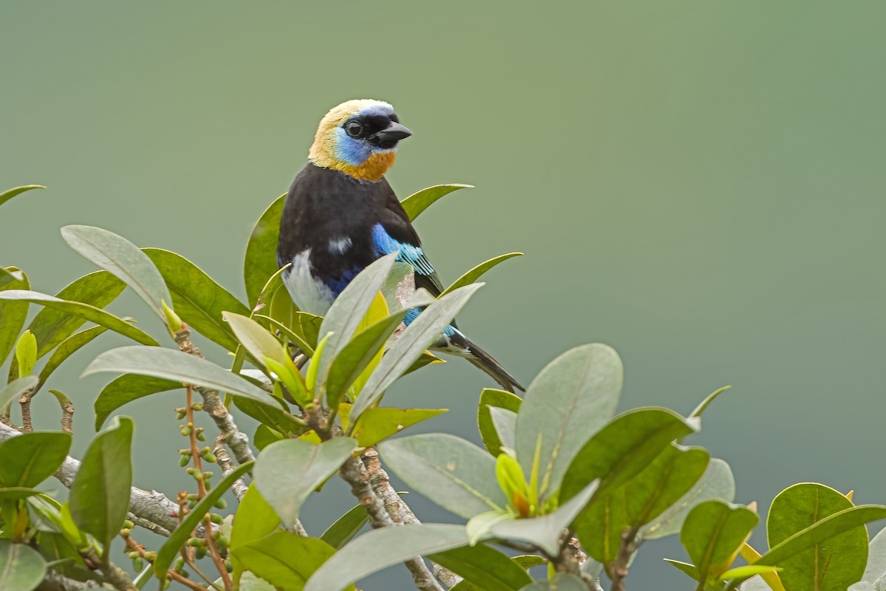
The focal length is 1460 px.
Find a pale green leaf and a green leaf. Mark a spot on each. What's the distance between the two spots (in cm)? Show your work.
Pale green leaf: pixel (120, 262), depth ≈ 54.1 cm
Green leaf: pixel (176, 370), depth ≈ 49.2 cm
Offset in the image plane ≈ 4.8 cm
Depth offset = 54.1 − 49.2 = 4.9 cm
Total distance = √(offset in the image plane² + depth offset²) = √(4.8² + 4.9²) = 6.9 cm
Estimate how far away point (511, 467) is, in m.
0.478
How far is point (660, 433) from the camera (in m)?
0.467
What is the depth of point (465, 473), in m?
0.483
